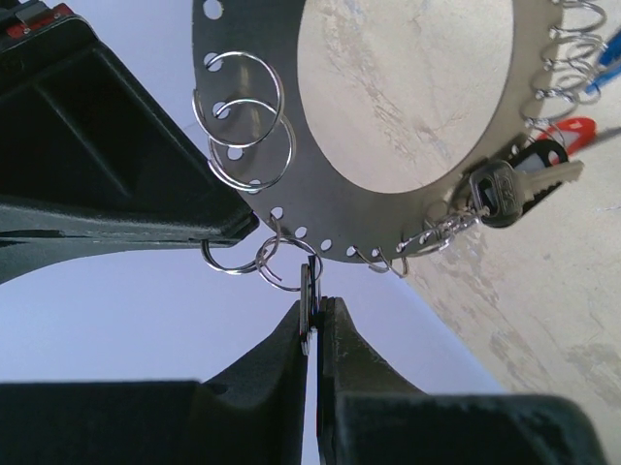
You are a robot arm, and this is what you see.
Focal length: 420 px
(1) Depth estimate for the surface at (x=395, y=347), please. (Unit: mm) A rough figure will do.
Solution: 691 mm
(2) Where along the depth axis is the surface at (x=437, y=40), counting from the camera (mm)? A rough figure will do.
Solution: 321 mm
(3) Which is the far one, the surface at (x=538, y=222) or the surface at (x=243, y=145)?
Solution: the surface at (x=538, y=222)
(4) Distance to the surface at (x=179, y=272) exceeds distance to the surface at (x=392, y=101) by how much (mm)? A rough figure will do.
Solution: 356 mm
